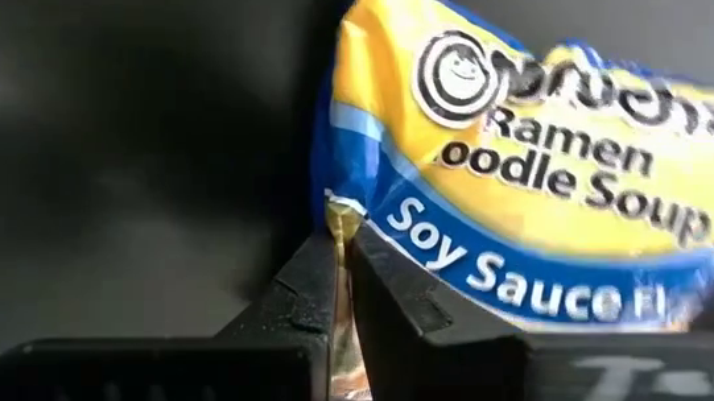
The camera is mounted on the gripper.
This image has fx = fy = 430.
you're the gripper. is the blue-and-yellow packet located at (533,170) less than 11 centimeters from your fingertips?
Yes.
